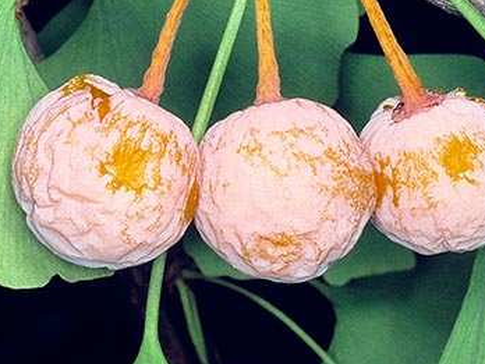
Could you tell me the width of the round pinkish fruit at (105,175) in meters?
0.026 meters.
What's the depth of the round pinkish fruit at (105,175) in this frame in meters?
0.308 meters.
